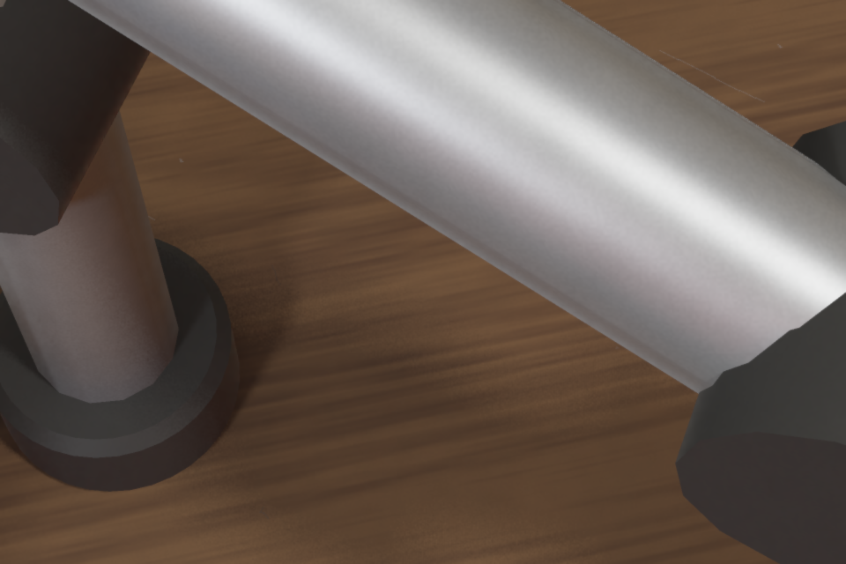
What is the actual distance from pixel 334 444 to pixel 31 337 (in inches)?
4.14

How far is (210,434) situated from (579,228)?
0.941ft

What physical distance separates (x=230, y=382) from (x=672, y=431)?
0.447ft

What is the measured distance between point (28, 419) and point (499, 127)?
285mm

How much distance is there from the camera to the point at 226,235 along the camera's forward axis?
1.995ft

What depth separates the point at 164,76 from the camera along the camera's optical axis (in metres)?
0.64

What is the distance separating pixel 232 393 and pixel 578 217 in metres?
0.29

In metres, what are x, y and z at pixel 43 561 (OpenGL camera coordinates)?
(-0.113, -0.083, -0.558)

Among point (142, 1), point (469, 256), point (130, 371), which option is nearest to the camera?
point (142, 1)

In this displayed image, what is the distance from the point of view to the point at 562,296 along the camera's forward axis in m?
0.31

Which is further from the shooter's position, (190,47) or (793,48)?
(793,48)

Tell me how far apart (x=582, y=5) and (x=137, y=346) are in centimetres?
21.8

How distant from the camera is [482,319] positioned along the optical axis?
59.4 cm

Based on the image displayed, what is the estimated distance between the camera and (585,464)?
0.57 m

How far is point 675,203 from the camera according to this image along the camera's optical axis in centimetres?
29.4

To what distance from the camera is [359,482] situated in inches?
22.40

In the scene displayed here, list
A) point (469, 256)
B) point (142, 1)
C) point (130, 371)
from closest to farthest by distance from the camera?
point (142, 1)
point (130, 371)
point (469, 256)

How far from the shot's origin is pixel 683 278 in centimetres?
29.6

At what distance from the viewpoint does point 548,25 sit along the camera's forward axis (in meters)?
0.30

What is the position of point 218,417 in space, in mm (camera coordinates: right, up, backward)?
(-61, -41, -563)

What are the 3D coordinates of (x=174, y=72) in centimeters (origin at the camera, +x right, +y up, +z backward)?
(-8.5, 7.1, -63.7)

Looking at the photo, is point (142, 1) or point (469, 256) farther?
point (469, 256)
